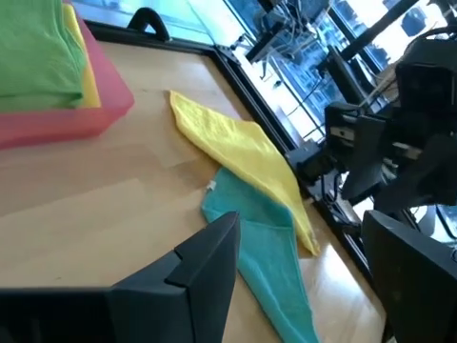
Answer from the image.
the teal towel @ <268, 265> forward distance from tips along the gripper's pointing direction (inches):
11.9
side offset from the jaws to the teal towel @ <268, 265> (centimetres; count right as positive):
-1.4
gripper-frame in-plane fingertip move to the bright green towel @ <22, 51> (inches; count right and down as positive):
[-10.0, -2.6]
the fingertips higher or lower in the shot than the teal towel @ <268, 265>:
higher
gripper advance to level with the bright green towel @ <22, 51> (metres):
0.226
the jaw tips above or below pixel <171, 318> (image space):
above
